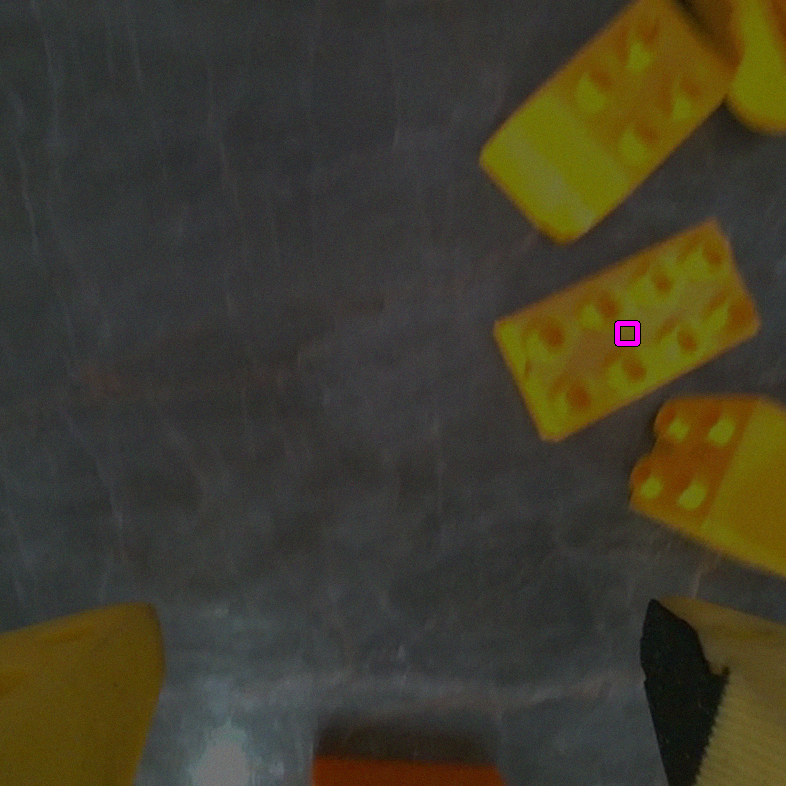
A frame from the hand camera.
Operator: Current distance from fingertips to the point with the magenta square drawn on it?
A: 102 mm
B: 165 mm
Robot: A
